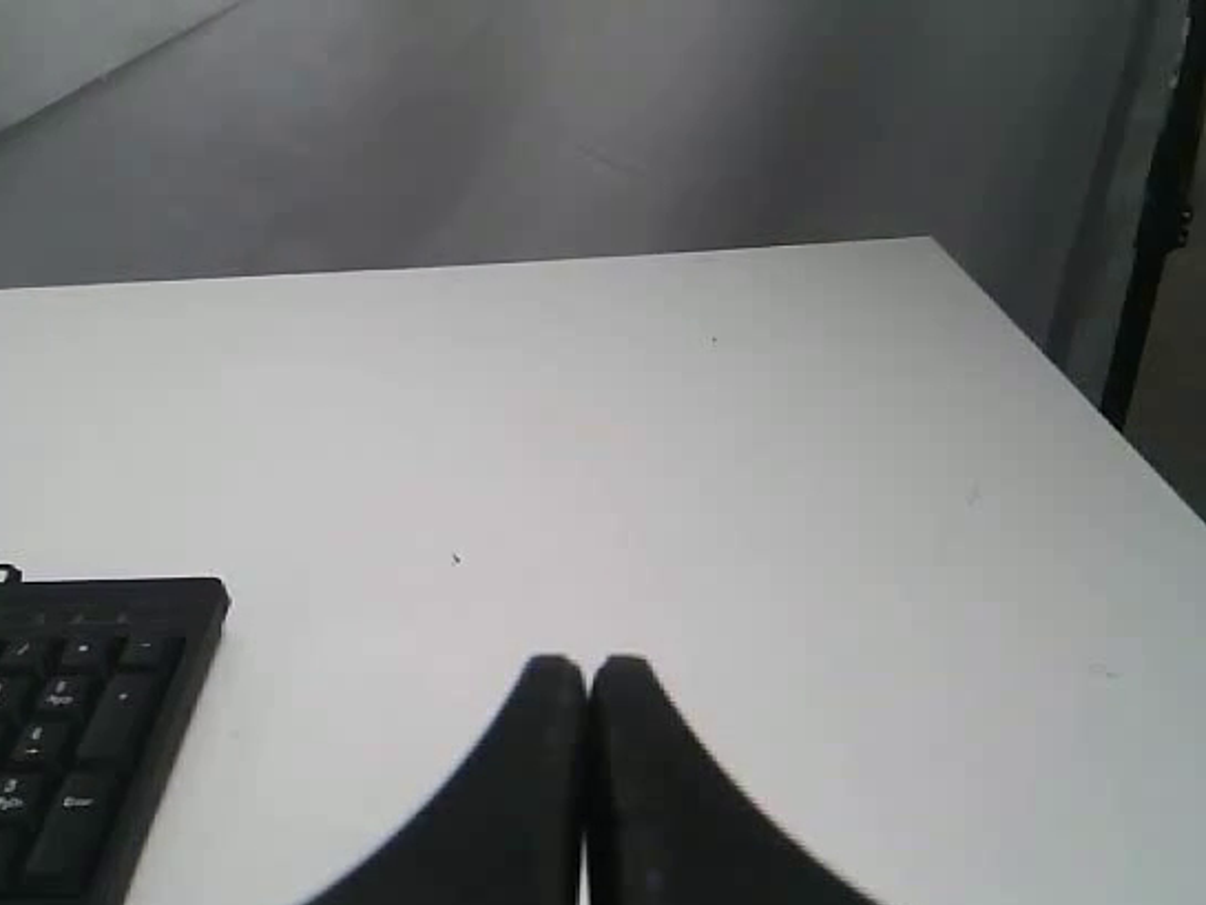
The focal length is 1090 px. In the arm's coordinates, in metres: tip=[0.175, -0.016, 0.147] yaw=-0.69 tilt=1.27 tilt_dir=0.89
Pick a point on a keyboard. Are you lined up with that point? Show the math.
Keyboard: pixel (12, 753)
Spot straight below the gripper: below the image
Error right in the image ≈ -0.173 m
Error up in the image ≈ 0.139 m
Image right, in the arm's axes = (cos(yaw), sin(yaw)) = (cos(-0.69), sin(-0.69)) = (0.771, -0.637)
Image up, in the arm's axes = (-sin(yaw), cos(yaw)) = (0.637, 0.771)
Move = error right × image right + error up × image up = -0.173 × (0.771, -0.637) + 0.139 × (0.637, 0.771) = (-0.045, 0.217) m
Goal = tip + move = (0.175, -0.016) + (-0.045, 0.217) = (0.130, 0.201) m
Length of the move = √((-0.045)² + 0.217²) = 0.222 m
Lined up (within 0.02 m)? 0.222 ≥ 0.02, so no
